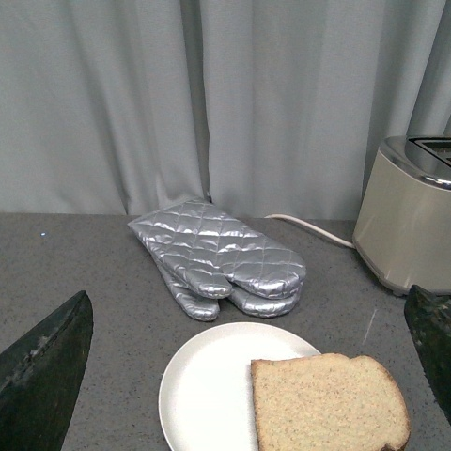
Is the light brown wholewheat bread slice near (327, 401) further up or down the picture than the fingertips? The light brown wholewheat bread slice near (327, 401) is further down in the picture.
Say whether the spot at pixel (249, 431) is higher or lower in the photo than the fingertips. In the photo, the spot at pixel (249, 431) appears lower than the fingertips.
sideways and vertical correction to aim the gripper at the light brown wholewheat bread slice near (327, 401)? Needs 0.103 metres to the right and 0.254 metres down to point at the light brown wholewheat bread slice near (327, 401).
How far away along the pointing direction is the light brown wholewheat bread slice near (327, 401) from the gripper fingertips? 0.149 metres from the fingertips.
